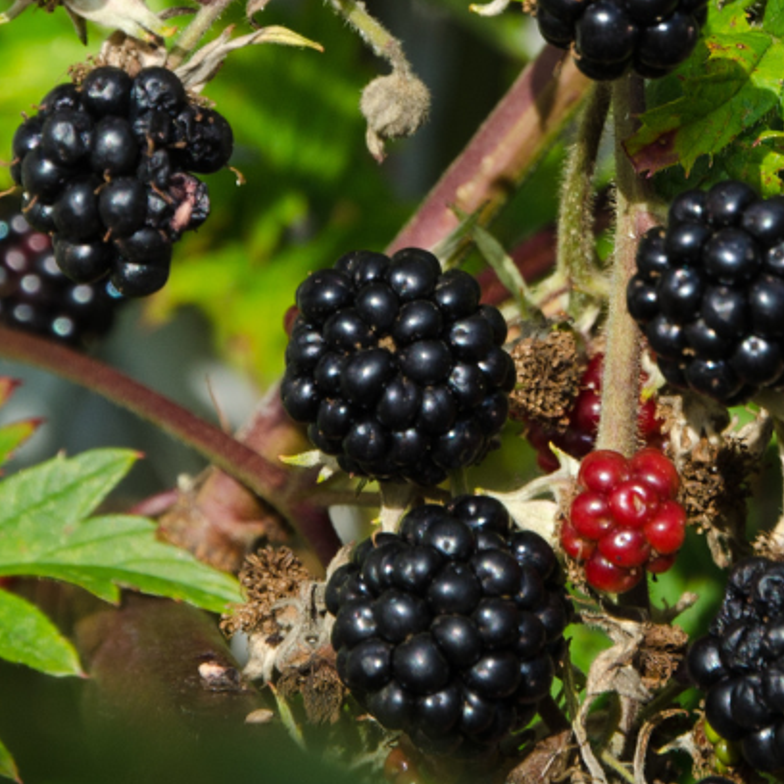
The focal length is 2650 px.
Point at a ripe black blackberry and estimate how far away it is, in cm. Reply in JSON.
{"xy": [450, 625], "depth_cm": 20.3}
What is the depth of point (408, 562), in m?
0.207
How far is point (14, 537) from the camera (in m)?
0.241
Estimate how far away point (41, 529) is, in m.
0.242
